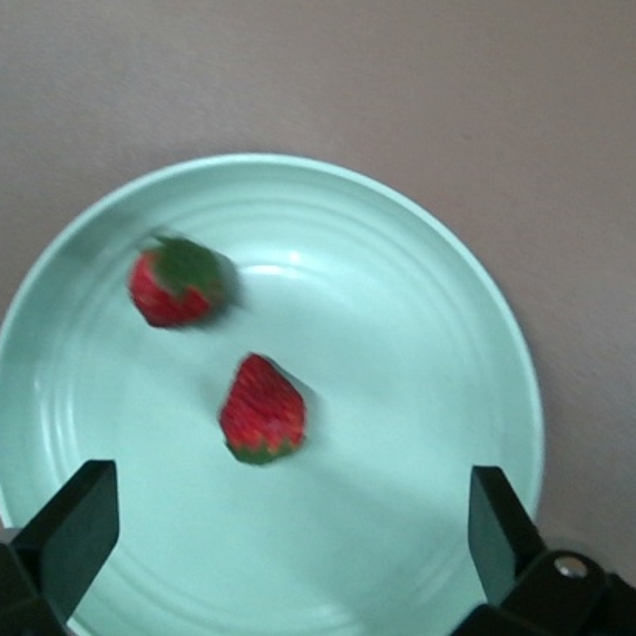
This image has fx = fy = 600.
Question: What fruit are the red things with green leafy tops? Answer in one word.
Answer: Strawberries

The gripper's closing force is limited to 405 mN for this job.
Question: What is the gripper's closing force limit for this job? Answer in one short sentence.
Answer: The closing force limit is 405 mN.

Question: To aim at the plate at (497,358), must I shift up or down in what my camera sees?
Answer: up

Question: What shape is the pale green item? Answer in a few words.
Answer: Round, with a raised rim

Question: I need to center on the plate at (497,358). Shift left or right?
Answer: right

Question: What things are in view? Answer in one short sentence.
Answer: Two strawberries on a pale green plate, a brownish-grey surface and two black gripper fingers are in view.

